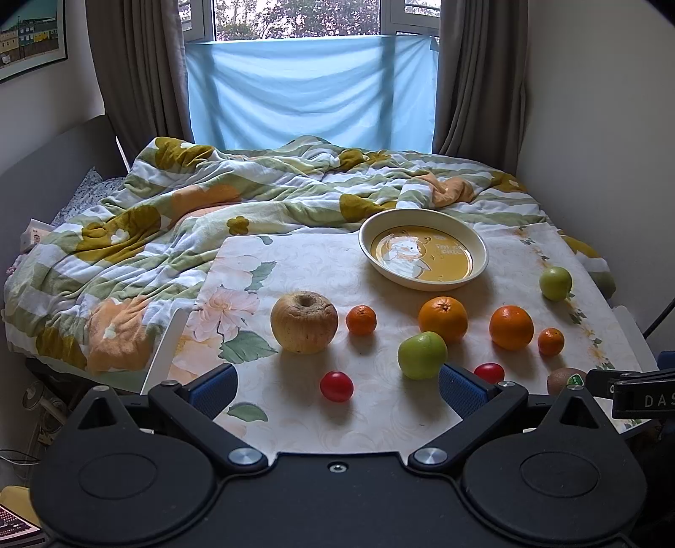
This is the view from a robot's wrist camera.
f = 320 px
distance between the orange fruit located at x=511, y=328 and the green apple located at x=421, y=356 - 4.8 inches
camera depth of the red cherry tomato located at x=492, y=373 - 11.5 inches
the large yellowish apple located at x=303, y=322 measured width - 2.7 inches
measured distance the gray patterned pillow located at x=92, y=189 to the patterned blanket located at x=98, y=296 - 27.3 inches
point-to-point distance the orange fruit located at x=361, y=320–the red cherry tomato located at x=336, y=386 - 3.5 inches
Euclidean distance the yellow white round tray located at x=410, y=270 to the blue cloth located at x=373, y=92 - 53.3 inches
